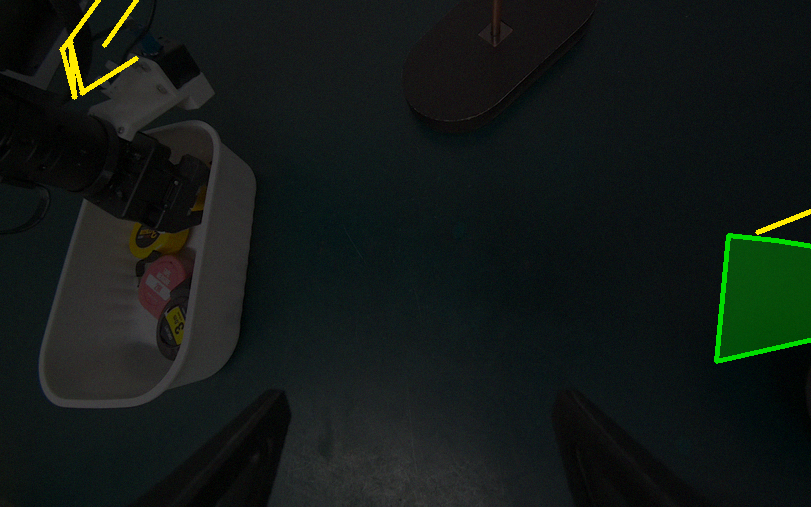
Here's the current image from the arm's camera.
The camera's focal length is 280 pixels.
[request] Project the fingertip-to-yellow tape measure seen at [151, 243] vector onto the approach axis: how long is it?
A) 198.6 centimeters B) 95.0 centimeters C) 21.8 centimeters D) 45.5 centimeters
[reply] C
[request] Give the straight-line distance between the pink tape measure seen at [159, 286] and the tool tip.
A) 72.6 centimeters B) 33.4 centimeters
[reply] B
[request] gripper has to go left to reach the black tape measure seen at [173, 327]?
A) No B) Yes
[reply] B
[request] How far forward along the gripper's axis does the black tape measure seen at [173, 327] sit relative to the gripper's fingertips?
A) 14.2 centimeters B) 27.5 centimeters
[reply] A
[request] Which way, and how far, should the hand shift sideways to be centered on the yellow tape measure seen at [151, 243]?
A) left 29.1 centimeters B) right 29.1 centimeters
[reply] A
